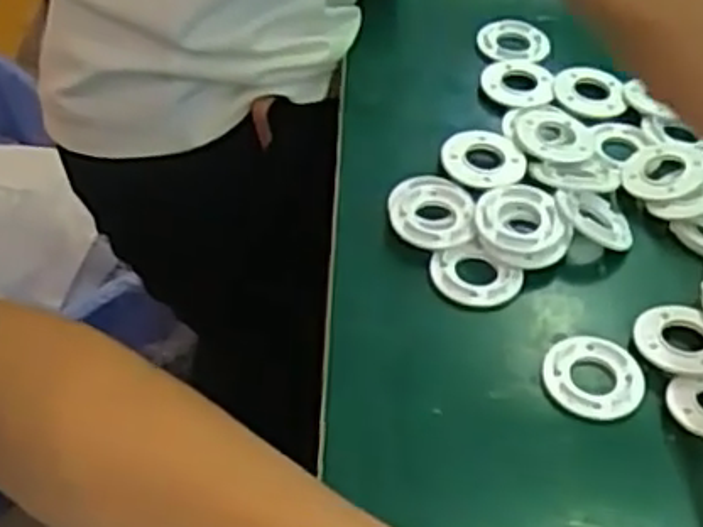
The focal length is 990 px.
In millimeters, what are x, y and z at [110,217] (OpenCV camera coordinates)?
(-171, -33, 705)

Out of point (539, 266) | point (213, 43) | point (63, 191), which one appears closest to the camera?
point (539, 266)

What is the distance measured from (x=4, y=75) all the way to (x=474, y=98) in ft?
3.690

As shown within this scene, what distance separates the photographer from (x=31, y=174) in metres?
1.341

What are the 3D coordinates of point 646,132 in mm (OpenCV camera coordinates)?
(168, -75, 566)

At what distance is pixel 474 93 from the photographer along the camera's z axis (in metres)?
0.592

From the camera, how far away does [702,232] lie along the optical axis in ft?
1.666

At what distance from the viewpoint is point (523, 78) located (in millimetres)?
596

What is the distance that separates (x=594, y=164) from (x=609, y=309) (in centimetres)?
10.1

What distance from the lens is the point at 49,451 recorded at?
0.350 meters

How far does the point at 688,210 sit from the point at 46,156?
1079 mm

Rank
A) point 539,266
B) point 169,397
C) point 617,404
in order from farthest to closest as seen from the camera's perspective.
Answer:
point 539,266 > point 617,404 > point 169,397

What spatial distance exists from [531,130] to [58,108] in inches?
12.26

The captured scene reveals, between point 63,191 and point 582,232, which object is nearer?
point 582,232

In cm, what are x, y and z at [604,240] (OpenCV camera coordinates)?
(12.4, -1.1, 48.7)

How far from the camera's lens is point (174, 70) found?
0.591 metres

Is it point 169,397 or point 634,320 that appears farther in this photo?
point 634,320

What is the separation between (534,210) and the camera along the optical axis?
1.648 ft

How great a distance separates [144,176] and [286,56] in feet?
0.462

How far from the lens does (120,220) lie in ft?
2.296

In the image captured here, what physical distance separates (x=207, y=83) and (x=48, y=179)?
81.0 cm

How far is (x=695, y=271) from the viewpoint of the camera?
1.630 feet

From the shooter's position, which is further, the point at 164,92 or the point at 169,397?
the point at 164,92
